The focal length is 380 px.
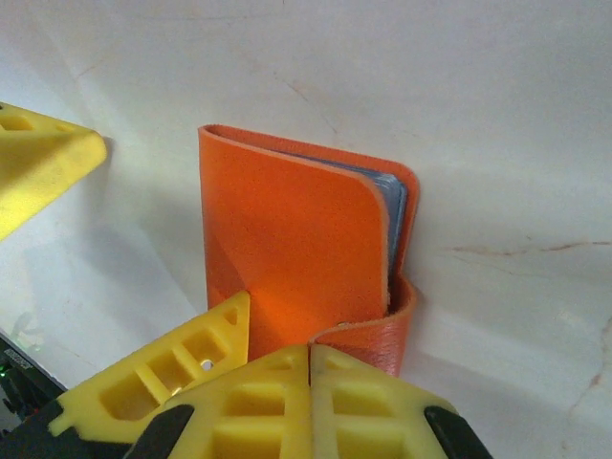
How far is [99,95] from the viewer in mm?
159

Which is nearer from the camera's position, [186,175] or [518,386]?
[518,386]

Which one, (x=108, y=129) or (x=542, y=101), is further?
(x=108, y=129)

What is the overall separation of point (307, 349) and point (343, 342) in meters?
0.013

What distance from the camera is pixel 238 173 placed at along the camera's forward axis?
0.114m

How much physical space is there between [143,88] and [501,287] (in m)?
0.139

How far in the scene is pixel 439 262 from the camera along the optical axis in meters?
0.101

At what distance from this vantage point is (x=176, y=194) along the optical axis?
0.152 meters

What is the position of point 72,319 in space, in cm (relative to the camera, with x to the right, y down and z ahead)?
(-16.2, 6.3, 26.1)

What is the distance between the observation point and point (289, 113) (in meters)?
0.111

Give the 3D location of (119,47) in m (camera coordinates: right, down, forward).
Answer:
(-0.071, -0.070, 0.143)

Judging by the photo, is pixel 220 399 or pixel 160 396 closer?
pixel 220 399

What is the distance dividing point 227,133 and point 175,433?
9.4cm

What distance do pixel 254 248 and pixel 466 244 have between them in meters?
0.062

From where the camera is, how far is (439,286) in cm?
10.3

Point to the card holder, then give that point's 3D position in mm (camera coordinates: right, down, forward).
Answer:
(287, 239), at (-5, 3, 111)

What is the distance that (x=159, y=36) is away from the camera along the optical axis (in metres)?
0.130

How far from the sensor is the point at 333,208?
0.322 feet
